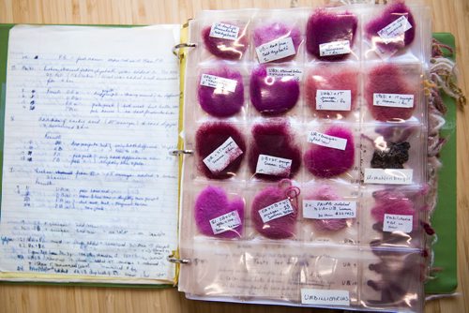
Q1. What length does the white paper label near (328, 209) have? (in centimetres) Answer in a sentence.
A1. Measured end to end, the white paper label near (328, 209) is approximately 5.1 cm.

Q2. How broad is the dark purple wool sample near (329, 31)? (in centimetres) Answer in a sentence.
A2. A gripper closing on the dark purple wool sample near (329, 31) needs an opening of about 5.6 cm.

Q3. Is the pink wool sample near (331, 83)'s width under 7 cm? True or false?
A3. True

